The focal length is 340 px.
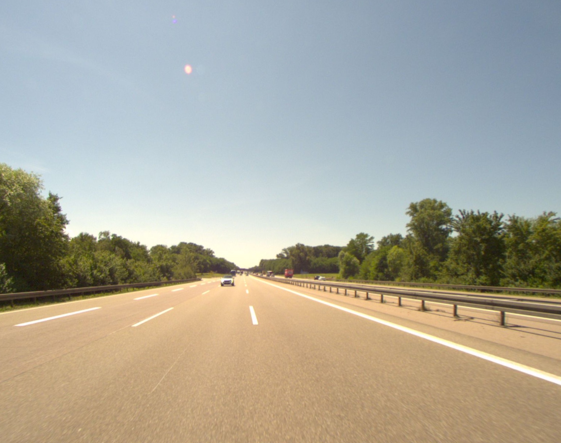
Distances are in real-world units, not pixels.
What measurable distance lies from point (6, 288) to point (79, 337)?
13.2 metres

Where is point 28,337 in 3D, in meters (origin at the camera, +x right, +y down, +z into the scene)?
(-7.08, 3.22, 8.34)

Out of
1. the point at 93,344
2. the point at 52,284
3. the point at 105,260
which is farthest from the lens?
the point at 105,260

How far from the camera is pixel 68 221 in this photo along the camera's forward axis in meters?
31.4

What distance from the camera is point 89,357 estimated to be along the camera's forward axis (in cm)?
625

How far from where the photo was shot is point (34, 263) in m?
21.0

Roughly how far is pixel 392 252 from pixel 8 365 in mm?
75434

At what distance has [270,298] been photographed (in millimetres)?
21260

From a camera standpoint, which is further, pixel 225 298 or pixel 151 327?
pixel 225 298

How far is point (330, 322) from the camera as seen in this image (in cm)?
1098

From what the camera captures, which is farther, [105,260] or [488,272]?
[488,272]

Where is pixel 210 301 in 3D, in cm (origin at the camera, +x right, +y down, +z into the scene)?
(-433, 493, 1962)

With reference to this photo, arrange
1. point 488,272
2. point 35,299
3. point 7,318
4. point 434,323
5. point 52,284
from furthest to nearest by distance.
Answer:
point 488,272
point 52,284
point 35,299
point 7,318
point 434,323

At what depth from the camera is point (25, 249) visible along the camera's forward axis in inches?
846

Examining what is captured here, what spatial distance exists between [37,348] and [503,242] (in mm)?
47125

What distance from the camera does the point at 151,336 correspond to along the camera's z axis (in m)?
8.61

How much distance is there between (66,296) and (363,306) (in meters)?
22.0

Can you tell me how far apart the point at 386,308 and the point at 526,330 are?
5.92 meters

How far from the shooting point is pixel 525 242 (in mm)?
38208

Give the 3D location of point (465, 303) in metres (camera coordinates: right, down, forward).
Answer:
(5.51, 2.56, 10.45)

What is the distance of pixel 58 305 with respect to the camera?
58.3 ft

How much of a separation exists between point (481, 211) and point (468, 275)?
8115mm

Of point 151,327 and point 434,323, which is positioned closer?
point 151,327
